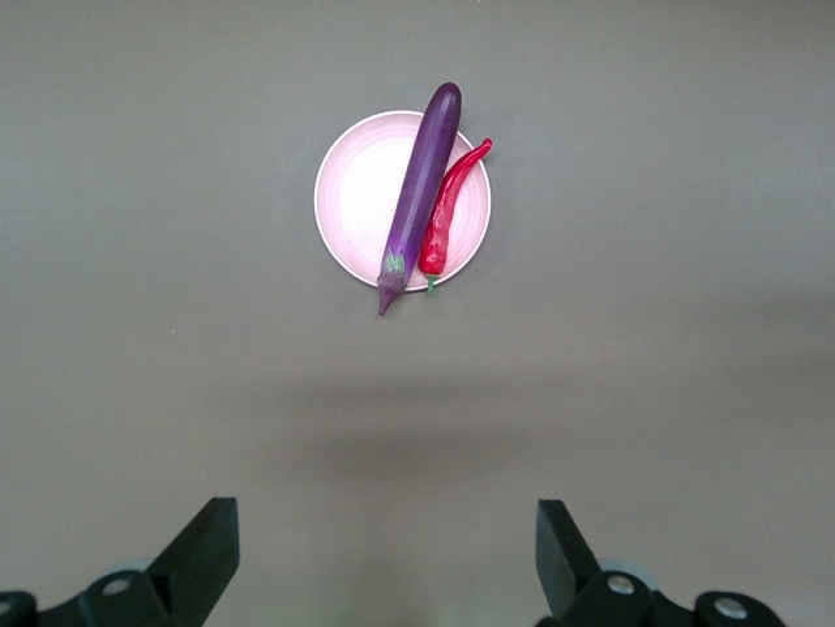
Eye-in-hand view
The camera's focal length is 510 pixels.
left-right and up-down from the tool axis to the chili pepper at pixel (436, 238) = right: 26 mm, up: 116 mm
wrist cam up-down from the gripper axis to the purple eggplant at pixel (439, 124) = up: 230 mm
forward distance from the fingertips along the tool axis to the purple eggplant = 377 mm
gripper approach offset of the chili pepper at pixel (436, 238) = 408 mm
